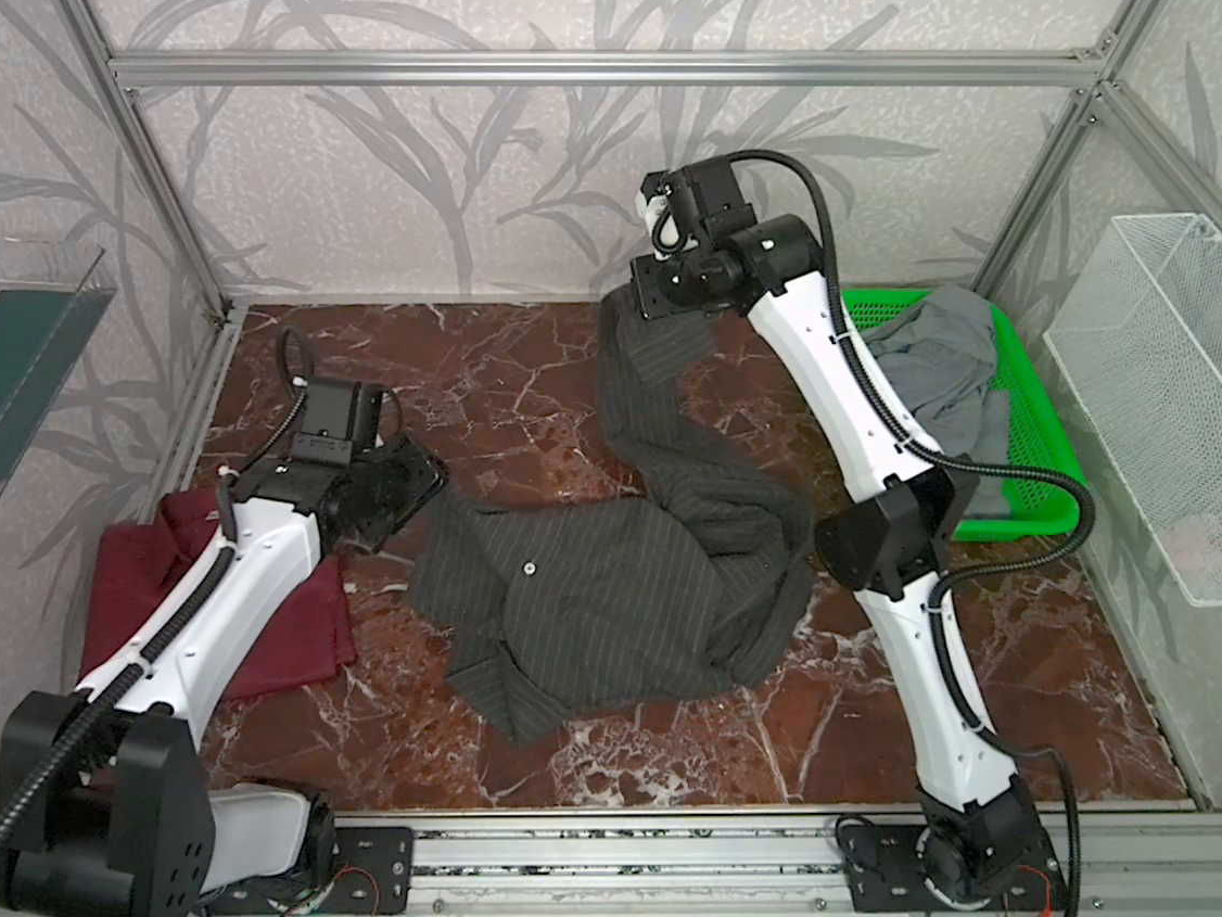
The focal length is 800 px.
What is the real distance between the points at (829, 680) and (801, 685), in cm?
3.1
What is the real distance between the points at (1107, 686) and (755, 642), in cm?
38.9
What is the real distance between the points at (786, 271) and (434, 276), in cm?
73.4
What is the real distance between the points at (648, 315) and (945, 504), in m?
0.332
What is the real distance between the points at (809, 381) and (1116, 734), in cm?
57.3
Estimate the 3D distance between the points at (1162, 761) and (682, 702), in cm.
49.9
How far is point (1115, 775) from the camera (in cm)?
81.8
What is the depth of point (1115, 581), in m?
0.997
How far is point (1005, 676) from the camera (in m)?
0.886
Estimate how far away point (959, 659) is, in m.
0.658
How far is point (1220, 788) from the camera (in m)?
0.841
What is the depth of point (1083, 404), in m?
0.870
